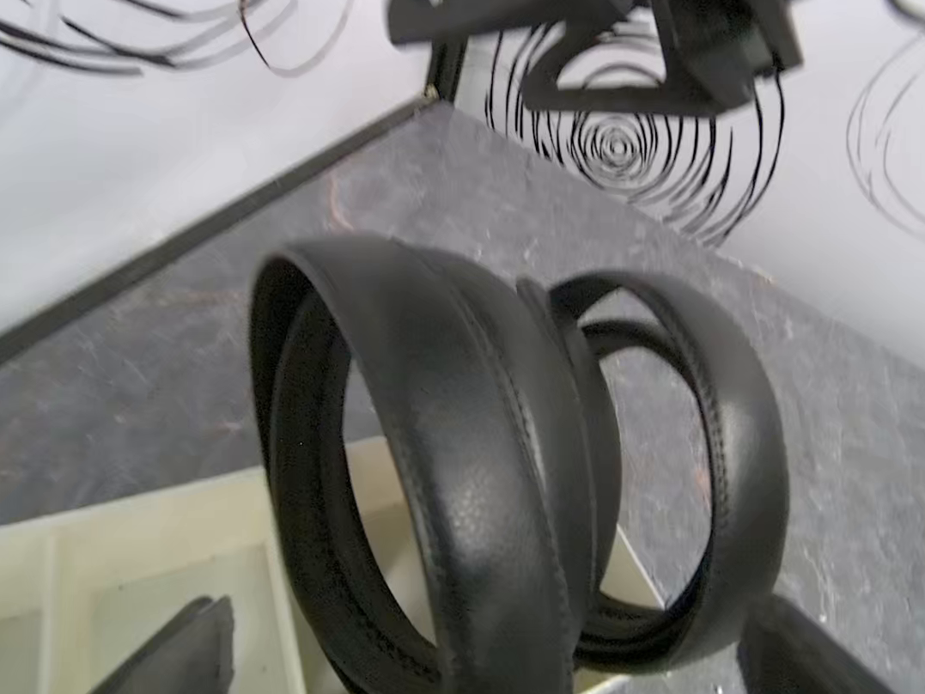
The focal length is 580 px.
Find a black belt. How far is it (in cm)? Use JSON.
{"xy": [475, 353], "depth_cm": 13.5}
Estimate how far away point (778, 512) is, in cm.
17.7
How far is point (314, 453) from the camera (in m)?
0.231
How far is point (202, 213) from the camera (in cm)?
44.4
